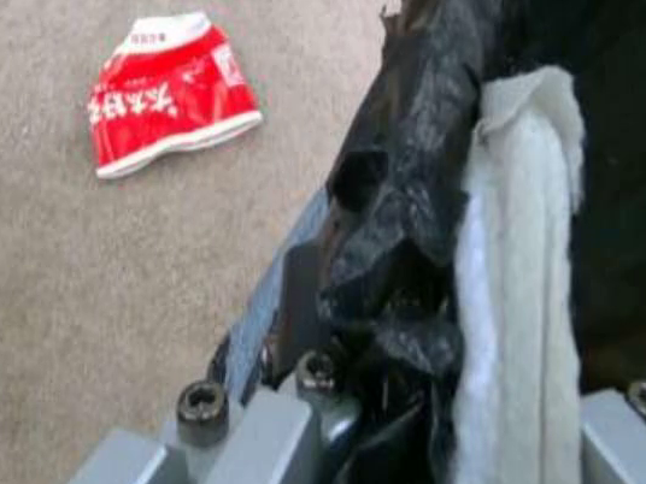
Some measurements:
Operator: Work out how long the wrapper at [168, 95] is. [centimeters]
Robot: 14.5 centimetres.
Operator: distance from the bunched black liner at [403, 204] to the wrapper at [168, 95] in centimeters?
Robot: 49.5 centimetres.
Operator: For this image, determine the depth of the wrapper at [168, 95]. [centimeters]
Robot: 54.9 centimetres.
